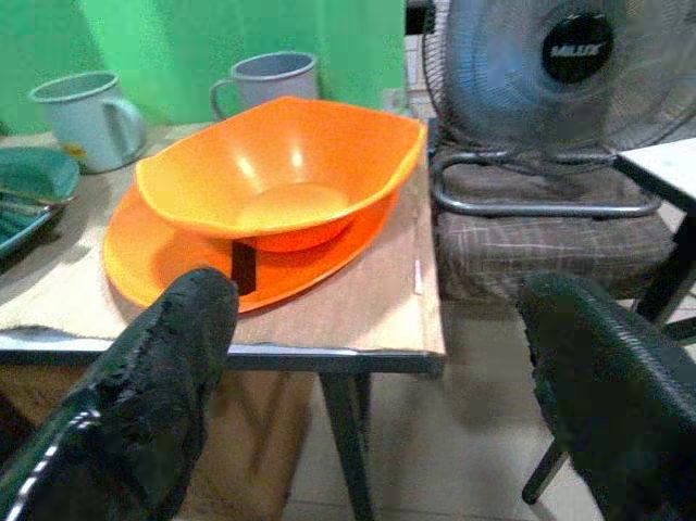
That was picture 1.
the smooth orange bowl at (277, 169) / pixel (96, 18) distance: 290 mm.
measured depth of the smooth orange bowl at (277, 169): 363 mm.
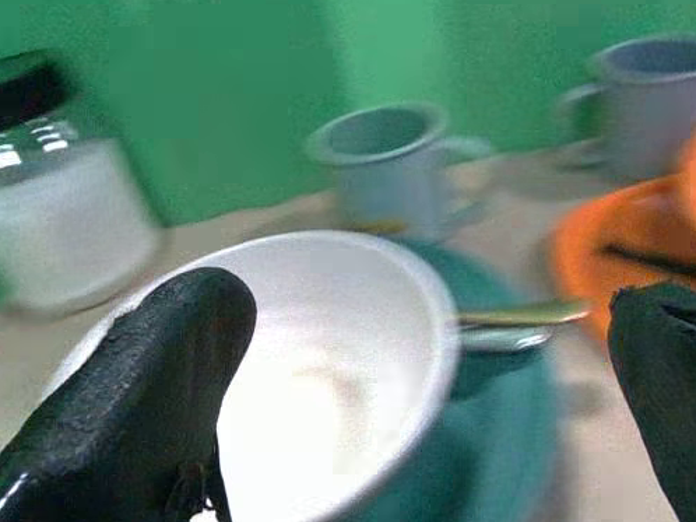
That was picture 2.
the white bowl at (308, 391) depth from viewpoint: 275 mm.
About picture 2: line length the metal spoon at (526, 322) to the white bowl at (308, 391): 107 mm.
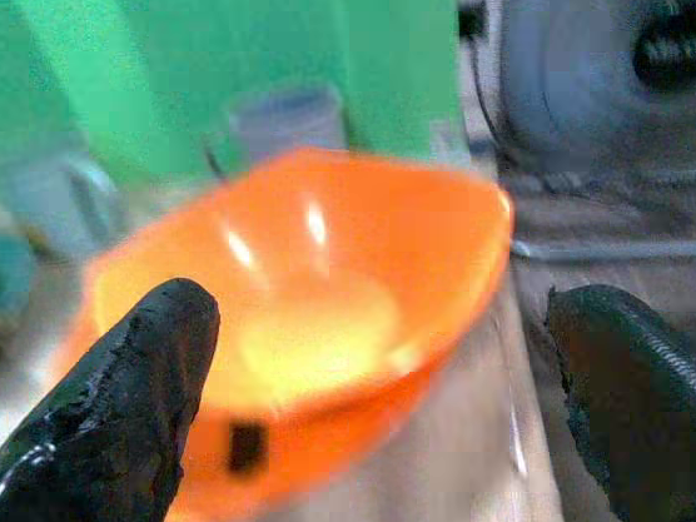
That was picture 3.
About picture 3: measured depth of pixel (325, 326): 261 mm.
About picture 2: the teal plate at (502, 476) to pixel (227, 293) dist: 161 mm.
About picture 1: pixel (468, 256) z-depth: 725 mm.
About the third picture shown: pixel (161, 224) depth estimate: 275 mm.
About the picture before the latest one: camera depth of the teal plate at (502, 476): 212 mm.
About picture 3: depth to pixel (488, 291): 194 mm.
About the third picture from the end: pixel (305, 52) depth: 454 mm.
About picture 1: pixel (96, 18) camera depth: 463 mm.
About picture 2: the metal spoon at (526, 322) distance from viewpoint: 251 mm.
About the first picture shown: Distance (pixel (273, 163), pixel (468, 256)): 452 mm.
